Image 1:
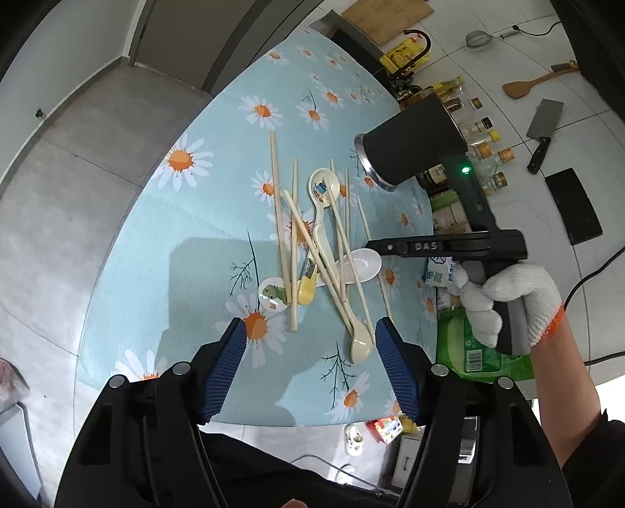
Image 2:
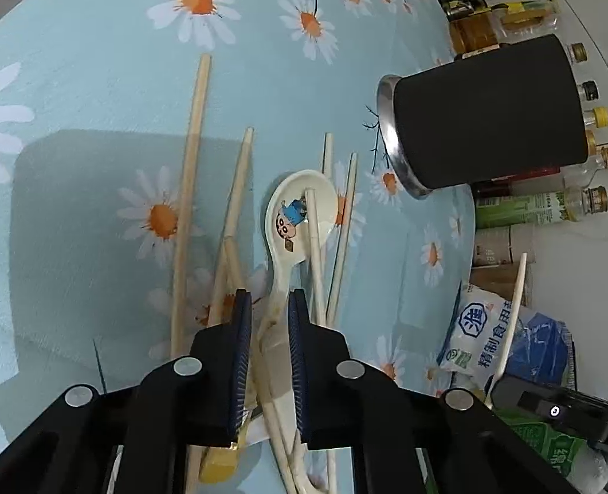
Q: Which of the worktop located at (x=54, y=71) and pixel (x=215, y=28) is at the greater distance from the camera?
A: Looks like pixel (x=215, y=28).
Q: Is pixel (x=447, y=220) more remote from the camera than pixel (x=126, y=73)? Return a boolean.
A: true
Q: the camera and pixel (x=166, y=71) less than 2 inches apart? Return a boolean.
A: false
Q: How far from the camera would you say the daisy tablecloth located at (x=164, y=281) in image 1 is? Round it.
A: Roughly 6 inches.
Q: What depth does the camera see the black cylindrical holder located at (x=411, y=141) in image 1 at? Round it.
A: The camera is 12 inches from the black cylindrical holder located at (x=411, y=141) in image 1.
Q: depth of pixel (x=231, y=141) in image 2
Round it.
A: It's about 6 inches away.
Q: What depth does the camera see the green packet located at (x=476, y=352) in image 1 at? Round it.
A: Estimated at 13 inches.
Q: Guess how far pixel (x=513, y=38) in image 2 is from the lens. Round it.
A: Estimated at 20 inches.
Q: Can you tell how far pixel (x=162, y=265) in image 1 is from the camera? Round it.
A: Its depth is about 6 inches.
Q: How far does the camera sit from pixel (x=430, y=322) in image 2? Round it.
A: 13 inches.
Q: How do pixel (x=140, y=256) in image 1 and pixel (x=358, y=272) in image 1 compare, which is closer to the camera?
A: Should be pixel (x=140, y=256) in image 1.
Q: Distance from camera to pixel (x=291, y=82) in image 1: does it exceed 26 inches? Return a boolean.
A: false
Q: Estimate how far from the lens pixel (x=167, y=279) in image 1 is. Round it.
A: 6 inches.
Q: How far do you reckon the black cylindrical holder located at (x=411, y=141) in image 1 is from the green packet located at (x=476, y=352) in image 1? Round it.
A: ~14 inches
